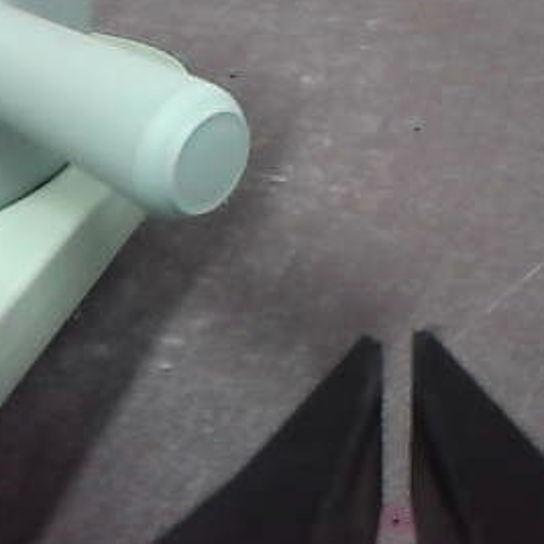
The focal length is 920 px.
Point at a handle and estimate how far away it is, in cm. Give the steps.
Location: (153, 129)
Endpoints: (55, 150), (118, 44)
Span in pixels = √((118 − 55)² + (150 − 44)²) = 123 px
Real span ≈ 2.8 cm
Distance from the camera = focal length × real span / span in pixels = 920 × 2.8 / 123 = 20.9 cm
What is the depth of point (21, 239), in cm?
25.8
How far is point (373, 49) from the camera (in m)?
0.522
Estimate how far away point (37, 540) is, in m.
0.241
